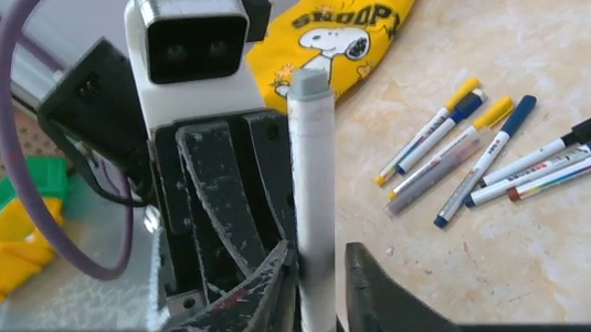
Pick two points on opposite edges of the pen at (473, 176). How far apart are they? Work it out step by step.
Physical span: about 14.2 cm
Edge pixels: (437, 226), (533, 96)
Span in pixels = sqrt((533 - 437)^2 + (226 - 96)^2) = 162 px
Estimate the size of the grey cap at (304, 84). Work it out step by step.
Physical span: about 1.0 cm
Edge pixels: (291, 84), (328, 84)
Span in pixels = 328 - 291 = 37 px
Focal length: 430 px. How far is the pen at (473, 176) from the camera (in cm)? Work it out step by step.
Distance from the camera = focal length * physical span / span in pixels = 430 * 14.2 / 162 = 37.7 cm
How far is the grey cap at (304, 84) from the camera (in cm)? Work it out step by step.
Distance from the camera = focal length * physical span / span in pixels = 430 * 1.0 / 37 = 11.6 cm
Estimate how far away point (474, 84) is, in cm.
42.2
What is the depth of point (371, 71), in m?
0.538
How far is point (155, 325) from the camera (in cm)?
48.6
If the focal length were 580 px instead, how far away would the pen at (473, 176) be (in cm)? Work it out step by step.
Distance from the camera = focal length * physical span / span in pixels = 580 * 14.2 / 162 = 50.8 cm
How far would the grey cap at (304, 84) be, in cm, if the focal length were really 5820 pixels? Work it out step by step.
Distance from the camera = focal length * physical span / span in pixels = 5820 * 1.0 / 37 = 157.3 cm
